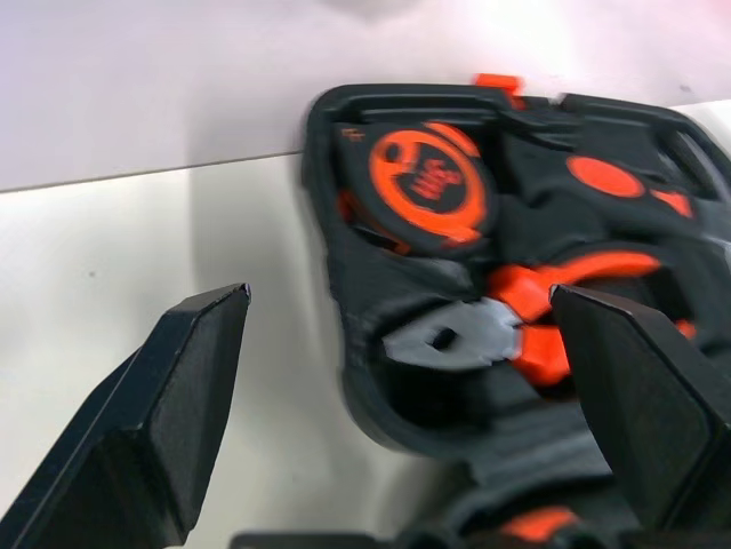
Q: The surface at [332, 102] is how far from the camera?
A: 15.9cm
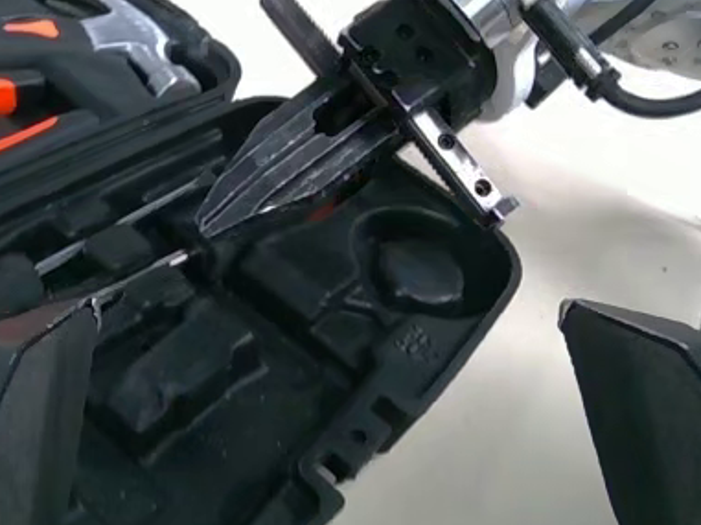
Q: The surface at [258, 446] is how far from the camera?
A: 19.9cm
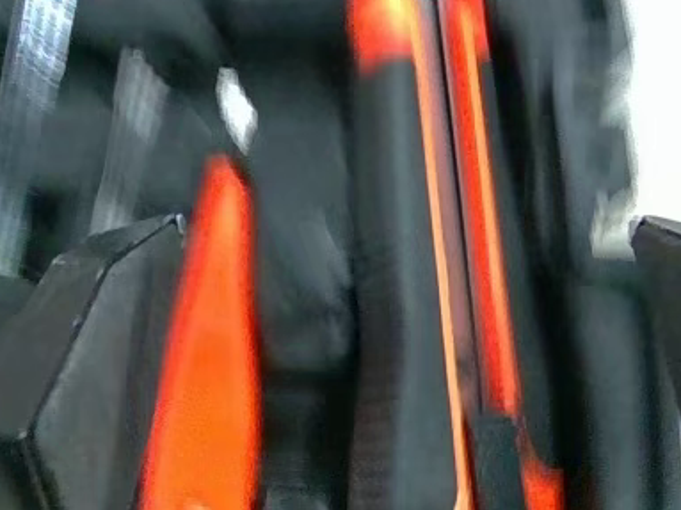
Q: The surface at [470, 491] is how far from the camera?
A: 10.7cm
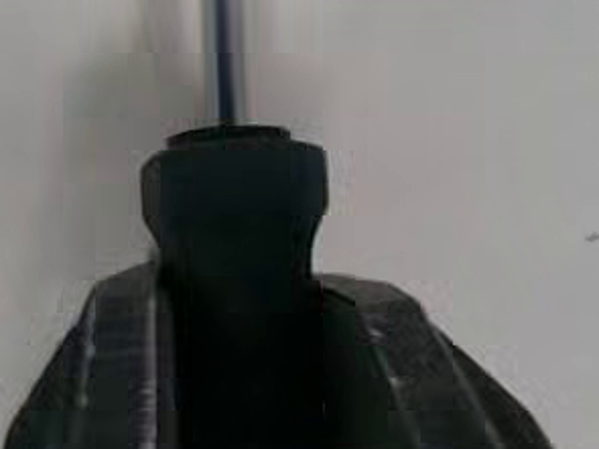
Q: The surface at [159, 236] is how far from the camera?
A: 9.4cm
